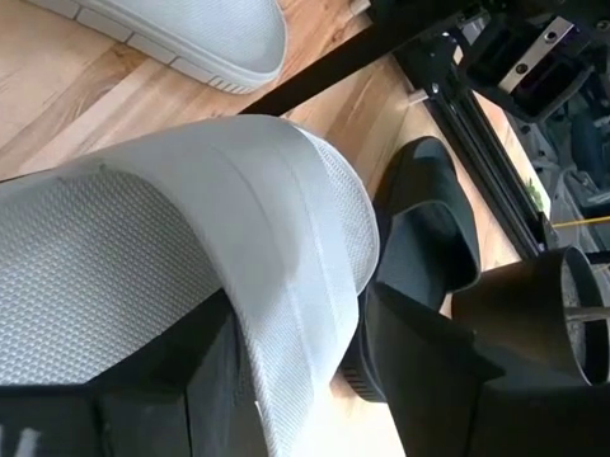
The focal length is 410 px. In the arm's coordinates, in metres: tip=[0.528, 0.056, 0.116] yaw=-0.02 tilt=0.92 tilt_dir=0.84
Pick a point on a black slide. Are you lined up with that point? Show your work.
Black slide: pixel (428, 267)
Going straight down, the gripper lands at: (287, 302)
Offset right in the image: about 0.233 m
Offset up in the image: about 0.055 m
Image right, in the arm's axes = (cos(yaw), sin(yaw)) = (cos(-0.02), sin(-0.02)) = (1.000, -0.020)
Image up, in the arm's axes = (-sin(yaw), cos(yaw)) = (0.020, 1.000)
Move = offset right * image right + offset up * image up = 0.233 * (1.000, -0.020) + 0.055 * (0.020, 1.000) = (0.234, 0.050) m
Target = tip + move = (0.528, 0.056) + (0.234, 0.050) = (0.762, 0.106) m
Distance to move = sqrt(0.234^2 + 0.050^2) = 0.239 m
Lined up (within 0.02 m)? 0.239 >= 0.02, so no
